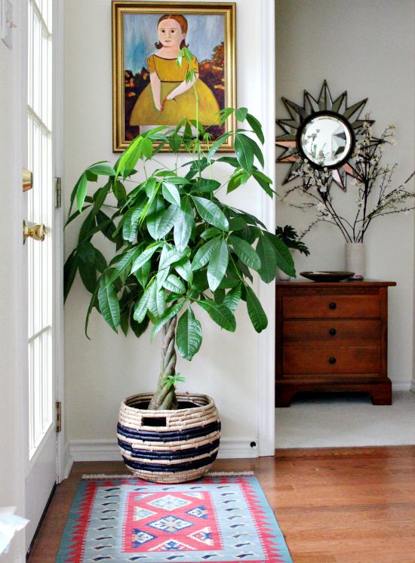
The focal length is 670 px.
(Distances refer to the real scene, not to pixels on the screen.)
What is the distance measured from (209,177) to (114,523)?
55.0 inches

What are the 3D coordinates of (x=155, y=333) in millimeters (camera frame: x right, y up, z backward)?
(-183, -180, -2326)

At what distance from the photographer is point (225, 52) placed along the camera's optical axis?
2732 mm

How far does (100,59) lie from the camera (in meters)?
2.72

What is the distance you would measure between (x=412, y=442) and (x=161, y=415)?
1.28 meters

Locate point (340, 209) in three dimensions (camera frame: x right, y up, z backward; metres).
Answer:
(0.84, 0.46, -4.22)

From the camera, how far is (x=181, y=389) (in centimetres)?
279

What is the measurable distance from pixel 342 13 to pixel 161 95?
80.9 inches

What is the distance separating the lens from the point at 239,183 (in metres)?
2.35

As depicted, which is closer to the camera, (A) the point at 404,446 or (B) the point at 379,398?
(A) the point at 404,446

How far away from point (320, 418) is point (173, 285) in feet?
5.41

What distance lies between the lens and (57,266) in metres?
2.45

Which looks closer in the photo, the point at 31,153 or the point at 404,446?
the point at 31,153

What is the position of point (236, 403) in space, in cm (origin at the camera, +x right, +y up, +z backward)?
(12, -51, -280)

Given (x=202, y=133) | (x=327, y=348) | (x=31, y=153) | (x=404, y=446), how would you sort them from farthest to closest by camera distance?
(x=327, y=348) > (x=404, y=446) > (x=202, y=133) > (x=31, y=153)

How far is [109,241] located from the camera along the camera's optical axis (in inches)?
108

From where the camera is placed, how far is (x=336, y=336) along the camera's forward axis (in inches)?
150

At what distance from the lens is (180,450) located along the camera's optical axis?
7.79 ft

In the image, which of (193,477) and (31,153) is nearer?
(31,153)

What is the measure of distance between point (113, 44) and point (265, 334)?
134 cm

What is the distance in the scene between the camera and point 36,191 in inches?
85.6

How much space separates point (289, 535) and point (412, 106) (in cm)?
310

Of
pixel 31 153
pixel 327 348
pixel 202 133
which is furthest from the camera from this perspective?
pixel 327 348
